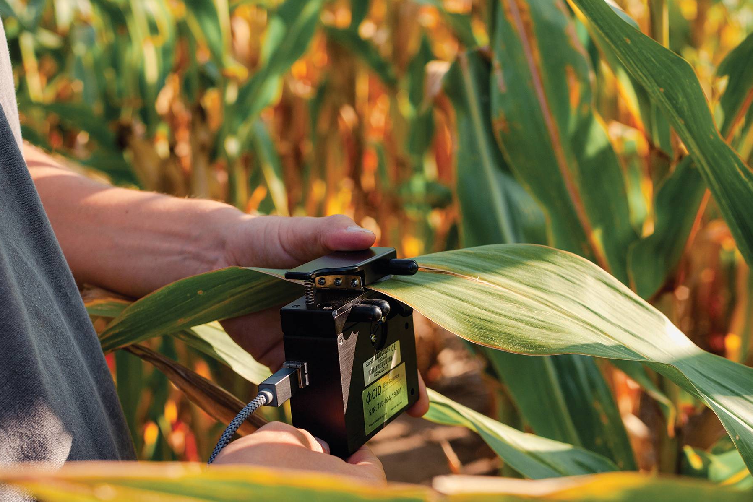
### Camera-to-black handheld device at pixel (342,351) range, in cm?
47.2 cm.

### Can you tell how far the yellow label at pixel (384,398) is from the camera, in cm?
52.0 cm.

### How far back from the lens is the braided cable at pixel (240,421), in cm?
46.7 cm.

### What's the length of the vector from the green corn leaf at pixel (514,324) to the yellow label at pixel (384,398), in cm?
9.6 cm.

